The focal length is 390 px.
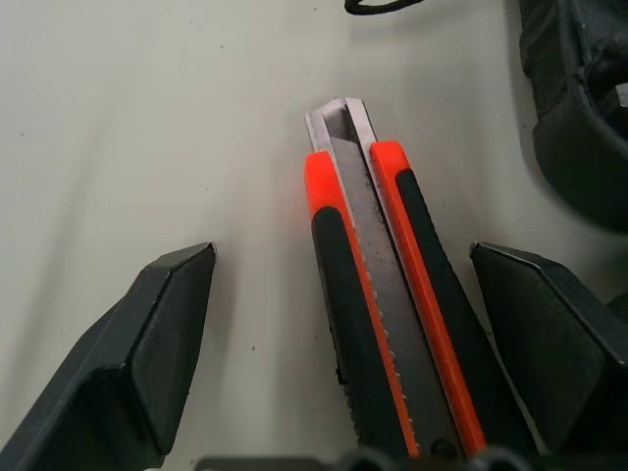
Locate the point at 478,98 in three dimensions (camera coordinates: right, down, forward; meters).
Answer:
(0.053, -0.045, 0.123)

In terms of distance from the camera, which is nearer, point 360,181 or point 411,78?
point 360,181

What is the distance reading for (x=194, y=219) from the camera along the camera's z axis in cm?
11.1

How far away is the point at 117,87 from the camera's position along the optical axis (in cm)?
13.0

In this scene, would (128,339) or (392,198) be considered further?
(392,198)

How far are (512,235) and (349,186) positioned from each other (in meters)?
0.048

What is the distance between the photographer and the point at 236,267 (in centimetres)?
10.6

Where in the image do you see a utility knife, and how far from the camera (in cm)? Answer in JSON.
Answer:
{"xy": [392, 315], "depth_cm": 8.3}

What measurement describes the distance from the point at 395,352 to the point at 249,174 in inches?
2.67

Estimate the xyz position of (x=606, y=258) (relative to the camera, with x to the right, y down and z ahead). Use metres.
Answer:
(0.079, 0.005, 0.103)

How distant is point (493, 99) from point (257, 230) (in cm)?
8.5

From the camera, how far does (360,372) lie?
74mm

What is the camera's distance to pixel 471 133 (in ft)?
0.388

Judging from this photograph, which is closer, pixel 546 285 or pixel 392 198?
pixel 546 285

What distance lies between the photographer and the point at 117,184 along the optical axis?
0.380 feet

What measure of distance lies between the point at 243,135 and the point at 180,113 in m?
0.023

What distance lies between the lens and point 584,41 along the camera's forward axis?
0.311ft

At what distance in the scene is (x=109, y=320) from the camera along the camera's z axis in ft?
0.216
